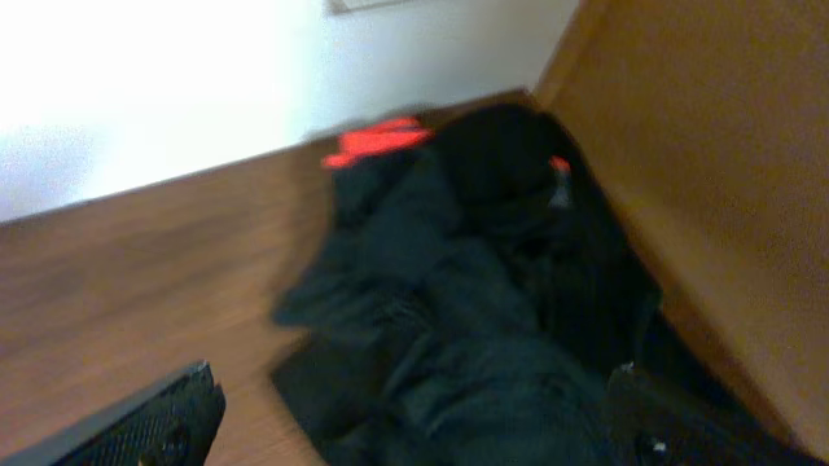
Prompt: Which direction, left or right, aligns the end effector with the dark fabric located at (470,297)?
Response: right

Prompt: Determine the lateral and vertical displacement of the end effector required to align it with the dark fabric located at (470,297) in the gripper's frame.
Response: right by 4.0 centimetres, down by 8.8 centimetres

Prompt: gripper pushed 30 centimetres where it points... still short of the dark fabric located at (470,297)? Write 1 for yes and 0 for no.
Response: 0

